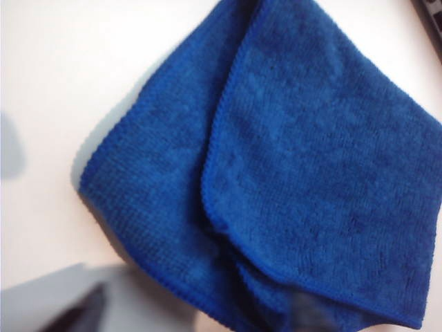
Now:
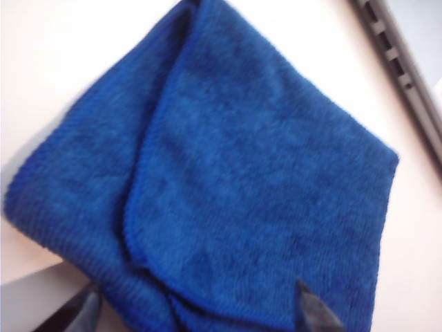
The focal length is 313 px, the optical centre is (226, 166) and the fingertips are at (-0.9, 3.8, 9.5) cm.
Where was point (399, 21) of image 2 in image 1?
out of view
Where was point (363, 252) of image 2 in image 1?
[420, 233]
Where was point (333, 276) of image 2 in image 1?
[390, 254]
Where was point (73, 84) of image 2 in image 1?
[144, 60]
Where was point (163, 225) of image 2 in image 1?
[233, 197]
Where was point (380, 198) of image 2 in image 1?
[438, 180]
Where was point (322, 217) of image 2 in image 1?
[380, 197]
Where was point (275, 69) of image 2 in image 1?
[337, 47]
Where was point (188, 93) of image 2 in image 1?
[254, 69]
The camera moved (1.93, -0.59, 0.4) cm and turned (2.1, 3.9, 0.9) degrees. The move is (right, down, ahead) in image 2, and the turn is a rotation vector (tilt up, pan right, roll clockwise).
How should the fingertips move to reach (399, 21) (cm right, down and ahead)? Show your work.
In image 1: out of view, so can't triangulate
Estimated depth ~ 21.8 cm
Right of the camera = (x - centre x) * depth / focal length = (399 - 226) * 21.8 / 313 = 12.0 cm
Down from the camera = (y - centre y) * depth / focal length = (21 - 166) * 21.8 / 313 = -10.1 cm
From the fingertips = (right, down, depth) - fingertips = (12.0, -10.1, 21.8) - (-0.9, 3.8, 9.5) = (12.9, -13.9, 12.3) cm
Between the fingers? no
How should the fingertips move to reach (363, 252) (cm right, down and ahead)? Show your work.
In image 1: (420, 233)
Lens distortion: small
Without the rotation = (420, 233) rotated by (-2.1, -3.9, -0.9) degrees = (394, 239)
Disparity in x = 394 - 363 = 31 px
Pixels from centre = 394 - 226 = 168 px
Depth = (focal length * move right - pixels from centre * move ahead) / disparity = (313 * 1.93 - 168 * 0.4) / 31 = (604.09 - 67.2) / 31 = 536.89 / 31 = 17.3 cm
Right of the camera = (x - centre x) * depth / focal length = (363 - 226) * 17.3 / 313 = 7.6 cm
Down from the camera = (y - centre y) * depth / focal length = (252 - 166) * 17.3 / 313 = 4.8 cm
From the fingertips = (right, down, depth) - fingertips = (7.6, 4.8, 17.3) - (-0.9, 3.8, 9.5) = (8.5, 1.0, 7.8) cm
Between the fingers? no
